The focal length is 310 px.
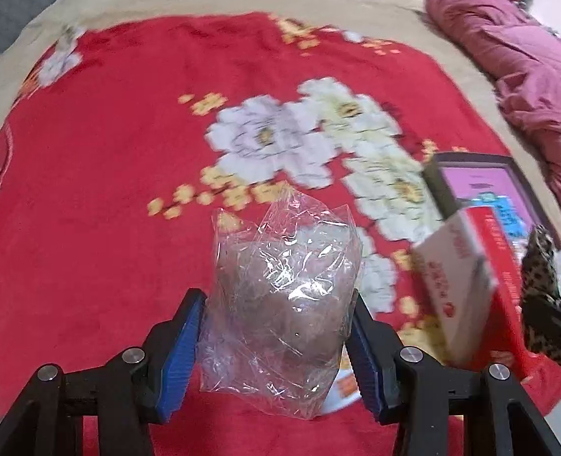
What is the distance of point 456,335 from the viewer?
0.835 feet

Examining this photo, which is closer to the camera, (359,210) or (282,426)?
(282,426)

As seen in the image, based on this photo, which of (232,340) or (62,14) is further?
(62,14)

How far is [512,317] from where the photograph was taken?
20.6 centimetres

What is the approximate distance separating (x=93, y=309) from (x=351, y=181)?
0.304m

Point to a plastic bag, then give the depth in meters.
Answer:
[281, 303], 0.090 meters

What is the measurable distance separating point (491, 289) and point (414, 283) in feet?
0.291

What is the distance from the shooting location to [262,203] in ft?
1.040

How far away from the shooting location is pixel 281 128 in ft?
1.259

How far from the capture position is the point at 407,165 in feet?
1.308

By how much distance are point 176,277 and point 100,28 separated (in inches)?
22.06

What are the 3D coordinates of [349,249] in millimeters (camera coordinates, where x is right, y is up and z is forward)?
(23, -7, 100)

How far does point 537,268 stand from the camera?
13.8 centimetres

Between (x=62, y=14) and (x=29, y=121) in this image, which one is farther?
(x=62, y=14)

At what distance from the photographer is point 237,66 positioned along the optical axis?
433 mm

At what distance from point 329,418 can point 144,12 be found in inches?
30.64

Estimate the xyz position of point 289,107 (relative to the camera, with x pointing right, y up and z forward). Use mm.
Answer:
(13, 168, 405)

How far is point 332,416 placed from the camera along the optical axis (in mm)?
216
